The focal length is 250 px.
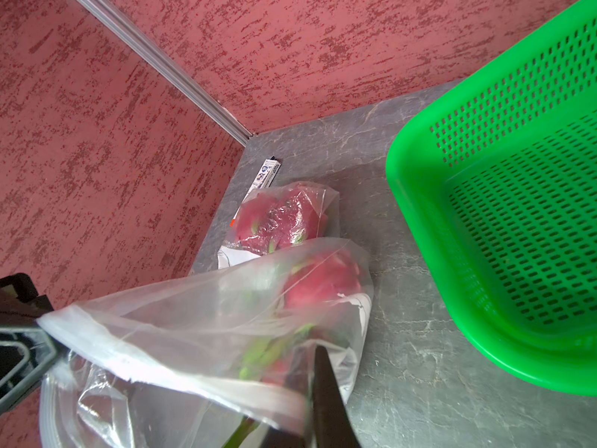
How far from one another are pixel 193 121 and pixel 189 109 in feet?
0.10

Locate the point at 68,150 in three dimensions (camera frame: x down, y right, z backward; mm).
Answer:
(-146, -486, -558)

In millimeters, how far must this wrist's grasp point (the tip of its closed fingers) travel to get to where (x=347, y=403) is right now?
267

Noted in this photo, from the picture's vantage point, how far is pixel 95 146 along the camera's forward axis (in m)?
0.59

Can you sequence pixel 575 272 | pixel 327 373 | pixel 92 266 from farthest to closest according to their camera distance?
1. pixel 92 266
2. pixel 575 272
3. pixel 327 373

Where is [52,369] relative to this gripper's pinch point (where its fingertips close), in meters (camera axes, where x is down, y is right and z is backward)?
(0.017, -0.126, -0.035)

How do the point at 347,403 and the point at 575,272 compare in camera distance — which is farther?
the point at 347,403

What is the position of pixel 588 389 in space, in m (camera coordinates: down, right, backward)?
(0.089, 0.168, -0.137)

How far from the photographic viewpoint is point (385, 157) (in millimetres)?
424

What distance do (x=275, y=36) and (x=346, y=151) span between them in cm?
23.9

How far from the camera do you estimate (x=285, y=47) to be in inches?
19.07

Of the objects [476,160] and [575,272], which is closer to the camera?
[575,272]

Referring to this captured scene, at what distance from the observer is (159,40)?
610mm

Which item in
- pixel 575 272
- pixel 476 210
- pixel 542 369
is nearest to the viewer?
pixel 542 369

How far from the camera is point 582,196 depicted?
0.773ft

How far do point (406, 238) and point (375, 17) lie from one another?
12.40 inches

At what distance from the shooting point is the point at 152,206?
0.68 metres

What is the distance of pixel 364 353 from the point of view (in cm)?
31.9

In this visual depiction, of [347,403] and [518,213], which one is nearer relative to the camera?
[518,213]

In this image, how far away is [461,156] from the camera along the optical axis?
31.4cm

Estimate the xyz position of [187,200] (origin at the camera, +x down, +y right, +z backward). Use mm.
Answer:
(-64, -316, -740)

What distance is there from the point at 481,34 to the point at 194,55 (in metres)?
0.59

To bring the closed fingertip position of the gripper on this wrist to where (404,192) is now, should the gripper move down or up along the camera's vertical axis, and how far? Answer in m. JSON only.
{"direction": "up", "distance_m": 0.081}

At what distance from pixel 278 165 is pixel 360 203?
0.27m

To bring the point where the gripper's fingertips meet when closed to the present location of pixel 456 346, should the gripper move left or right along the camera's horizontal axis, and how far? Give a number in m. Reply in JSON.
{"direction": "right", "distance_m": 0.163}

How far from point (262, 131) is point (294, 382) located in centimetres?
79.8

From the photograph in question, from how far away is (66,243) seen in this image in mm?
570
